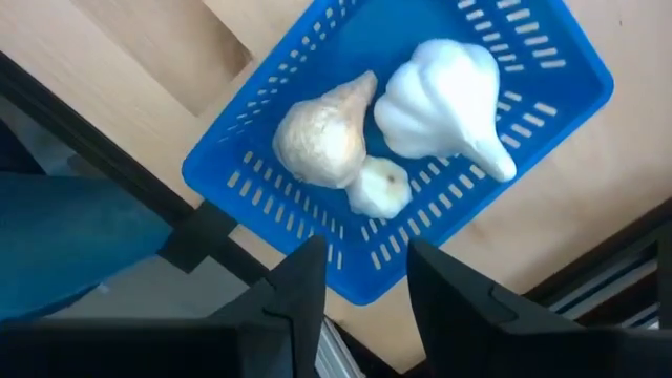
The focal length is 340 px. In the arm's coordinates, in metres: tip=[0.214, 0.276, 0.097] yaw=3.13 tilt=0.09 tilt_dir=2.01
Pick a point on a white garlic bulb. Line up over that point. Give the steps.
White garlic bulb: pixel (318, 140)
Where the gripper would land: (356, 177)
Gap right in the picture ≈ -0.017 m
Gap up in the picture ≈ 0.021 m
Picture right, in the arm's axes = (cos(yaw), sin(yaw)) = (cos(3.13), sin(3.13)) = (-1.000, 0.012)
Picture up, in the arm's axes = (-sin(yaw), cos(yaw)) = (-0.012, -1.000)
Move = gap right × picture right + gap up × picture up = -0.017 × (-1.000, 0.012) + 0.021 × (-0.012, -1.000) = (0.017, -0.021) m
Target = tip + move = (0.214, 0.276) + (0.017, -0.021) = (0.231, 0.255) m
Distance to move = √(0.017² + (-0.021)²) = 0.027 m
Lined up already (within 0.02 m)? 0.027 ≥ 0.02, so no
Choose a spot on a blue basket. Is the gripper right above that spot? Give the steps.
Blue basket: pixel (351, 37)
Where the gripper would land: (356, 177)
Gap right in the picture ≈ -0.001 m
Gap up in the picture ≈ 0.061 m
Picture right, in the arm's axes = (cos(yaw), sin(yaw)) = (cos(3.13), sin(3.13)) = (-1.000, 0.012)
Picture up, in the arm's axes = (-sin(yaw), cos(yaw)) = (-0.012, -1.000)
Move = gap right × picture right + gap up × picture up = -0.001 × (-1.000, 0.012) + 0.061 × (-0.012, -1.000) = (0.000, -0.061) m
Target = tip + move = (0.214, 0.276) + (0.000, -0.061) = (0.214, 0.215) m
Distance to move = √(0.000² + (-0.061)²) = 0.061 m
Lined up (within 0.02 m)? 0.061 ≥ 0.02, so no
